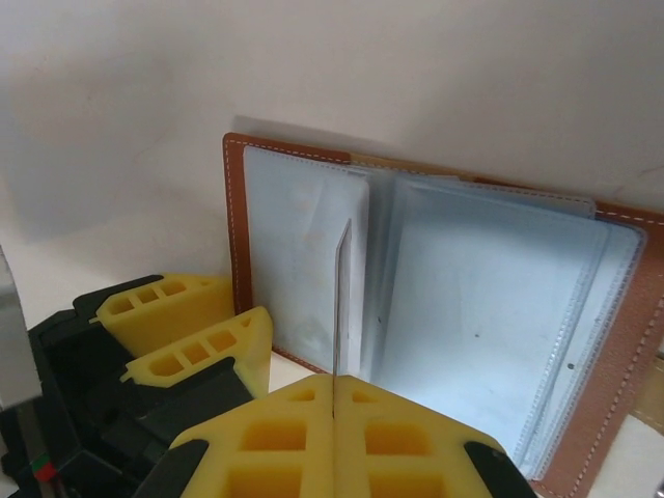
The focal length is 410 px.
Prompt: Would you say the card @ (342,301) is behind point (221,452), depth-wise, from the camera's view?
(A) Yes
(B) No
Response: A

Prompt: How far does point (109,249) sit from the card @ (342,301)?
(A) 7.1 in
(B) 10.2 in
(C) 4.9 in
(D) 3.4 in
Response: A

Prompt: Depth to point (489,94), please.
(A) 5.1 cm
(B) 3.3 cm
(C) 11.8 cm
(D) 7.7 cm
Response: C

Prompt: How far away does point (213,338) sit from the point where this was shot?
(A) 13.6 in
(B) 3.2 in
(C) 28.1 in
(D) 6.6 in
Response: D

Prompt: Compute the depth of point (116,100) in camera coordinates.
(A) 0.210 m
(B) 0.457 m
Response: A

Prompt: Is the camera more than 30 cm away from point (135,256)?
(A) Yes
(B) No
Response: B

